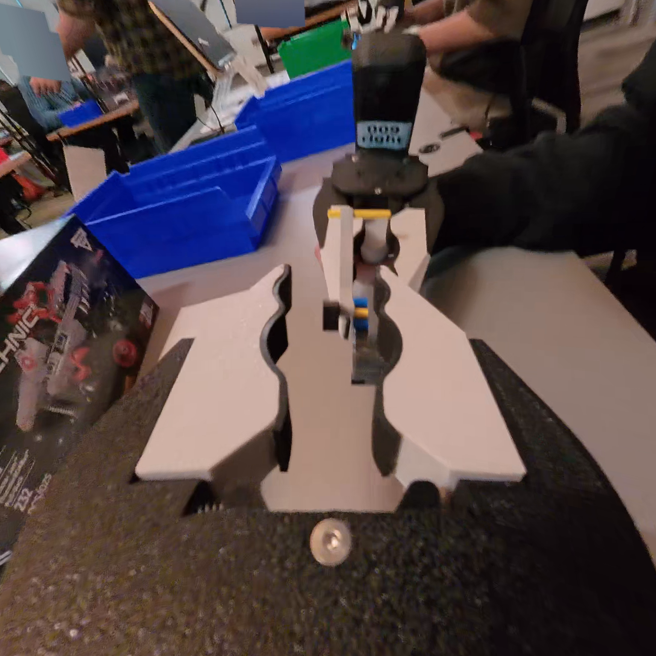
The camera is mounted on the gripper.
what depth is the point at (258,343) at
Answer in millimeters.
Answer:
94 mm
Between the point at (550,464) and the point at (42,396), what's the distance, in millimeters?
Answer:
321 mm
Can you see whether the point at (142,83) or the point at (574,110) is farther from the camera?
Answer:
The point at (142,83)
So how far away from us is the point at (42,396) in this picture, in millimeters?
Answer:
262 mm
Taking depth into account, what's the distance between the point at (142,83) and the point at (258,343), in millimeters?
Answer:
1922 mm
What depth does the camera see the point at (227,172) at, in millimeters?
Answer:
576 mm
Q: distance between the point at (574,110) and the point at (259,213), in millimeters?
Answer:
1029 mm
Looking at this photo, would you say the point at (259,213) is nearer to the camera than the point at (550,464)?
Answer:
No
